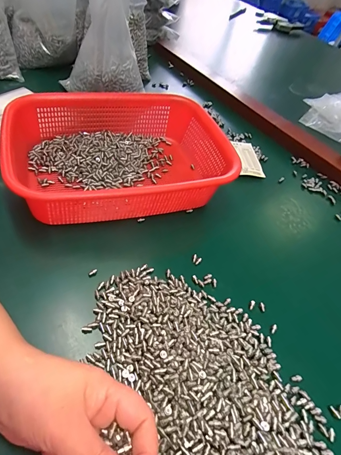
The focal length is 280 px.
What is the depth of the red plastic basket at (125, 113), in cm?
38.9
